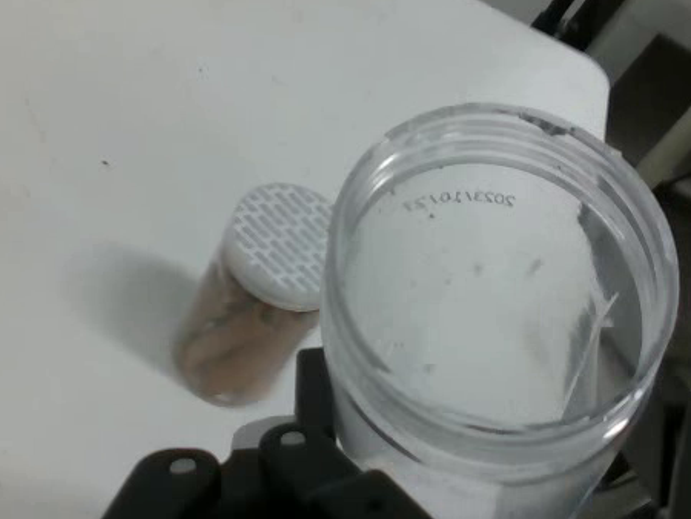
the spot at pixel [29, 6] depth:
24.4 inches
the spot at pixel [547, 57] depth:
32.5 inches
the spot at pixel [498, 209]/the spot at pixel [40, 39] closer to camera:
the spot at pixel [498, 209]
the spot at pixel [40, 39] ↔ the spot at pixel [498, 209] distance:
19.5 inches
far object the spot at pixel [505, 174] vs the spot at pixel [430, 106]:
the spot at pixel [430, 106]
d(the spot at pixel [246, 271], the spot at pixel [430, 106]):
13.7 inches
